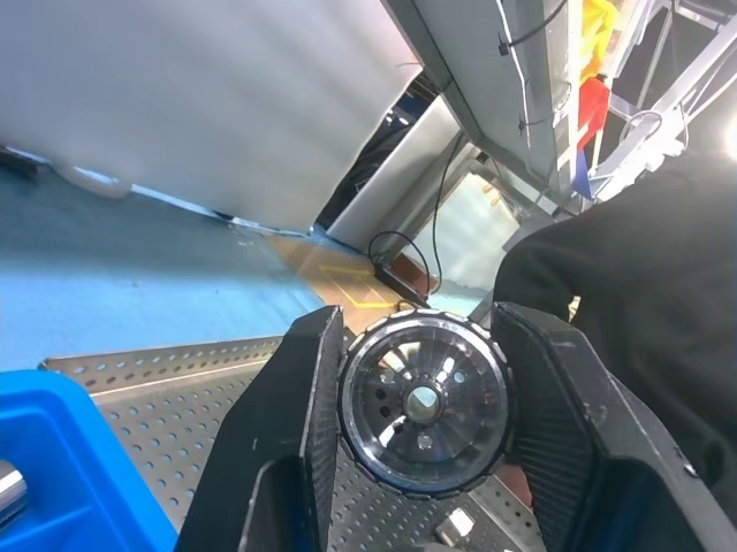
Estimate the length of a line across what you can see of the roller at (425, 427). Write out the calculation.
True size ≈ 3.3 cm
Edge pixels: (425, 309), (425, 495)
Size in pixels = 495 - 309 = 186 px
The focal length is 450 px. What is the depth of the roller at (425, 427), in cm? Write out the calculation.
Distance from the camera = focal length × true size / size in pixels = 450 × 3.3 / 186 = 8.0 cm
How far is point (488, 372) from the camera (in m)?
0.084
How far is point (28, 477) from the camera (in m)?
0.212
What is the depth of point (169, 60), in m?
0.521
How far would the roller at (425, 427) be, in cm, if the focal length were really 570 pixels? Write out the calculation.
Distance from the camera = focal length × true size / size in pixels = 570 × 3.3 / 186 = 10.1 cm
